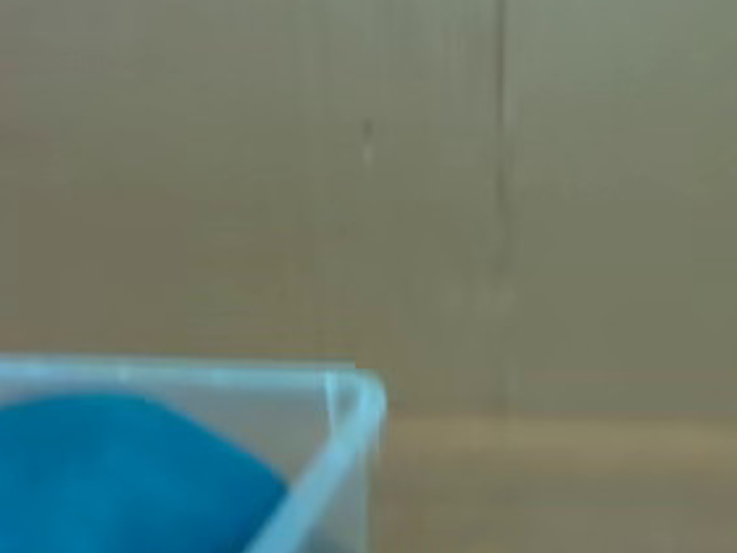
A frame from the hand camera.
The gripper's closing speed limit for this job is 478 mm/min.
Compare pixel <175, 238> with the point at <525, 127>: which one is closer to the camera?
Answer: the point at <525, 127>
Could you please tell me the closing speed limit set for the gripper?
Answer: The gripper's closing speed limit is 478 mm/min.
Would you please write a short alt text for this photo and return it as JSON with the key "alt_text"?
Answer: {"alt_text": "Blurry view of a clear container holding something blue, against a brownish-grey background"}
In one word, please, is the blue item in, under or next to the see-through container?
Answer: In
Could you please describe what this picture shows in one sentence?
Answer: A blurry close view shows the corner of a clear container with a rounded blue object inside it, in front of a plain brownish-grey background.
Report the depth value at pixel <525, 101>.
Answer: 23.6 inches
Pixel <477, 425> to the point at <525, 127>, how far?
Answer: 8.9 inches
